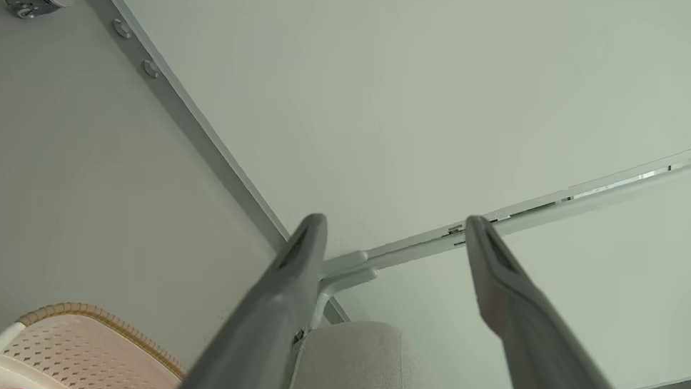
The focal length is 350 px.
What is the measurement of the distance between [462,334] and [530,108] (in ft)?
2.431

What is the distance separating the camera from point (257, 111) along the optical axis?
2.471 feet

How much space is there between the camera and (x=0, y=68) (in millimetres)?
524

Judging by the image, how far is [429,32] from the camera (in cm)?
63.2

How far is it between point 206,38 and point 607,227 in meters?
0.990

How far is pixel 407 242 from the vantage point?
90.3cm

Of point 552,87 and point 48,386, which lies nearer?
point 48,386

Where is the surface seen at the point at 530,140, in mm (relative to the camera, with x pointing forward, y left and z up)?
(715, -397, 117)

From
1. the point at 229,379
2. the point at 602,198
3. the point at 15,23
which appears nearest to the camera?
the point at 229,379

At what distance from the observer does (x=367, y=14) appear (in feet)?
2.064

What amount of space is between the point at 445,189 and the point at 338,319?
1.807 ft

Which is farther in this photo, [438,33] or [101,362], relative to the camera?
[438,33]

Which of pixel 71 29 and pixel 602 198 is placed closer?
pixel 71 29

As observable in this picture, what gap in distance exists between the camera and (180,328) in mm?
641

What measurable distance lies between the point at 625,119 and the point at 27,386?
3.435ft

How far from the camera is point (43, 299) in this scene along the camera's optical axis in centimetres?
47.8

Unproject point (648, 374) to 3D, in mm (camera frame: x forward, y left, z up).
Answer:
(1107, -1103, -659)

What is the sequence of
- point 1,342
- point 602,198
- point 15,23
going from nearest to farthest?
point 1,342 < point 15,23 < point 602,198

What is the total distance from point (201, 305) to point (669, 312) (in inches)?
51.14

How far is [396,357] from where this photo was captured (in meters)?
0.656

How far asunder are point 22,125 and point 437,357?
3.904 ft

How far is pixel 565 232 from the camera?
82.6 cm

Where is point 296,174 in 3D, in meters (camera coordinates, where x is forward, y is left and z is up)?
(0.826, 0.109, 0.045)
